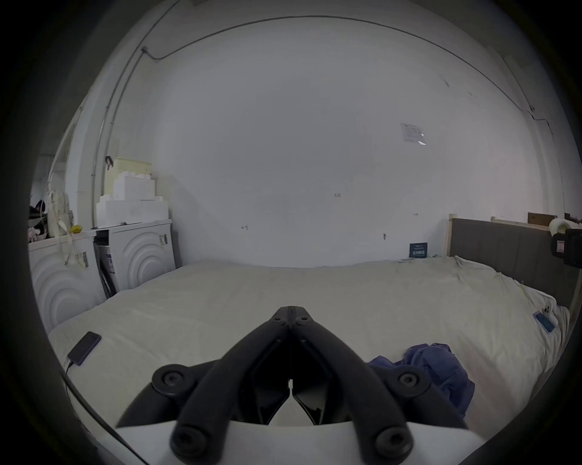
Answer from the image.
Question: Does the spot at <295, 315> appear closer to the camera than the spot at <326, 116> in this picture? Return a boolean.
Answer: True

Question: Does the spot at <404, 313> appear closer to the camera than the spot at <265, 158> in this picture? Return a boolean.
Answer: True

Question: Does the spot at <205, 324> appear closer to the camera than the spot at <352, 185> in this picture? Return a boolean.
Answer: True

Question: Could you estimate how far the spot at <415, 339> is from the camera? Report lengths in centimetres.
Answer: Around 34.2 cm.

Question: Say how far the spot at <265, 158> is from the spot at <352, 185>. Report lengths in centimetres.
Answer: It's about 62.0 cm.

